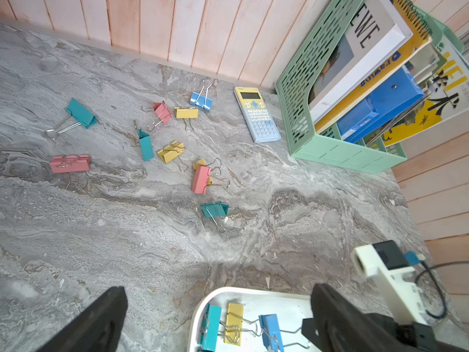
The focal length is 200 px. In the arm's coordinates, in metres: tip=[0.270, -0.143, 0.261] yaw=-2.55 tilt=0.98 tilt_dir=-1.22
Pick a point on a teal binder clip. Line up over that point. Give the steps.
Teal binder clip: pixel (85, 119)
Going straight down, the gripper lands at: (165, 289)
Offset right in the picture: about -0.175 m
Offset up in the picture: about 0.262 m
Picture right, in the arm's axes = (cos(yaw), sin(yaw)) = (cos(-2.55), sin(-2.55)) = (-0.830, -0.558)
Picture up, in the arm's axes = (-sin(yaw), cos(yaw)) = (0.558, -0.830)
Move = offset right * picture right + offset up * picture up = -0.175 * (-0.830, -0.558) + 0.262 * (0.558, -0.830) = (0.291, -0.120) m
Target = tip + move = (0.270, -0.143) + (0.291, -0.120) = (0.561, -0.263) m
Length of the move = sqrt(0.291^2 + (-0.120)^2) = 0.315 m
Lined up before moving (within 0.02 m)? 0.315 >= 0.02, so no
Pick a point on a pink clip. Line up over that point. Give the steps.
Pink clip: pixel (72, 163)
Going straight down, the gripper lands at: (165, 289)
Offset right in the picture: about -0.167 m
Offset up in the picture: about 0.170 m
Picture right, in the arm's axes = (cos(yaw), sin(yaw)) = (cos(-2.55), sin(-2.55)) = (-0.830, -0.558)
Picture up, in the arm's axes = (-sin(yaw), cos(yaw)) = (0.558, -0.830)
Move = offset right * picture right + offset up * picture up = -0.167 * (-0.830, -0.558) + 0.170 * (0.558, -0.830) = (0.233, -0.048) m
Target = tip + move = (0.270, -0.143) + (0.233, -0.048) = (0.503, -0.191) m
Length of the move = sqrt(0.233^2 + (-0.048)^2) = 0.238 m
Lined up before moving (within 0.02 m)? 0.238 >= 0.02, so no
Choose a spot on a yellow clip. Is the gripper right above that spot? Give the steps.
Yellow clip: pixel (173, 149)
Going straight down, the gripper lands at: (165, 289)
Offset right in the picture: about -0.012 m, ignoring height (the point only appears right of the landing spot because of the viewpoint)
Offset up in the picture: about 0.227 m
Picture right, in the arm's axes = (cos(yaw), sin(yaw)) = (cos(-2.55), sin(-2.55)) = (-0.830, -0.558)
Picture up, in the arm's axes = (-sin(yaw), cos(yaw)) = (0.558, -0.830)
Move = offset right * picture right + offset up * picture up = -0.012 * (-0.830, -0.558) + 0.227 * (0.558, -0.830) = (0.137, -0.182) m
Target = tip + move = (0.270, -0.143) + (0.137, -0.182) = (0.407, -0.325) m
Length of the move = sqrt(0.137^2 + (-0.182)^2) = 0.228 m
Lined up (within 0.02 m)? 0.228 >= 0.02, so no
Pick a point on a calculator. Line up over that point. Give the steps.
Calculator: pixel (263, 130)
Going straight down, the gripper lands at: (165, 289)
Offset right in the picture: about 0.200 m
Offset up in the picture: about 0.332 m
Picture right, in the arm's axes = (cos(yaw), sin(yaw)) = (cos(-2.55), sin(-2.55)) = (-0.830, -0.558)
Picture up, in the arm's axes = (-sin(yaw), cos(yaw)) = (0.558, -0.830)
Move = offset right * picture right + offset up * picture up = 0.200 * (-0.830, -0.558) + 0.332 * (0.558, -0.830) = (0.019, -0.387) m
Target = tip + move = (0.270, -0.143) + (0.019, -0.387) = (0.289, -0.530) m
Length of the move = sqrt(0.019^2 + (-0.387)^2) = 0.387 m
Lined up before moving (within 0.02 m)? 0.387 >= 0.02, so no
